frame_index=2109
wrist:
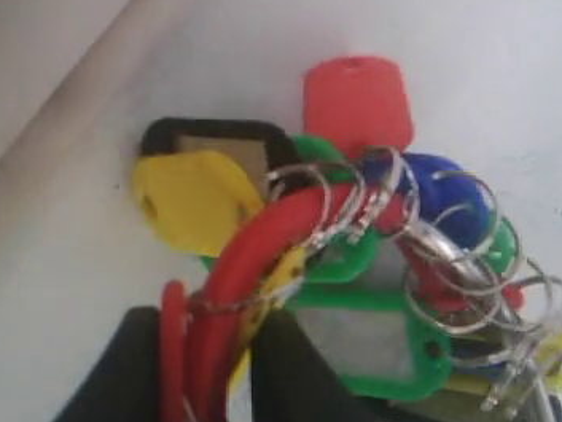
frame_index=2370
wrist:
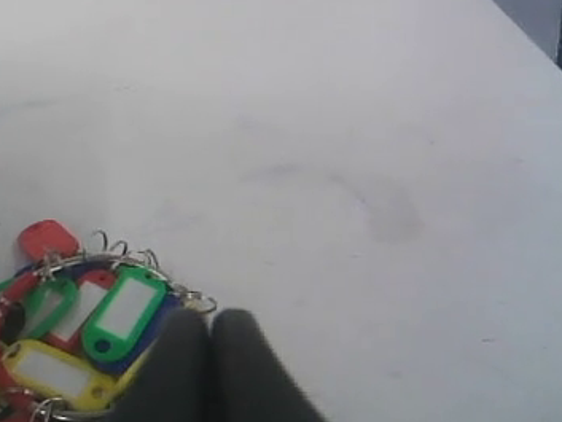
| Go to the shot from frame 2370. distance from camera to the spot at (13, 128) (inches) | 18.7 |
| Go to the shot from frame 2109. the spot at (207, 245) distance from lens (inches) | 6.3 |
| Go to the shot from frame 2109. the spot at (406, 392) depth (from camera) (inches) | 6.7 |
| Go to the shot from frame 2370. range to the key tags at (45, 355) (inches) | 12.6 |
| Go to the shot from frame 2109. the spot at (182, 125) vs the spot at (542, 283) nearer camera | spot at (182, 125) |
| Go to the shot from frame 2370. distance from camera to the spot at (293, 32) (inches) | 22.9 |
